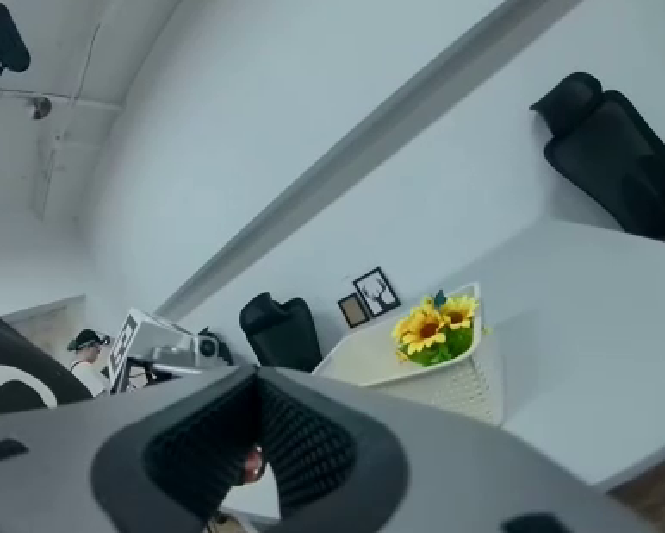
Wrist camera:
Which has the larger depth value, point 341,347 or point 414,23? point 414,23
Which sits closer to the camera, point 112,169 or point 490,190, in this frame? point 490,190
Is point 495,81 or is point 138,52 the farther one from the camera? point 138,52
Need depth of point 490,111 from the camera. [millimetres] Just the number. 906
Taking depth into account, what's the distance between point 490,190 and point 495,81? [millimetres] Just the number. 443
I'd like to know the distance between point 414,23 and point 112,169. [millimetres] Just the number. 2308
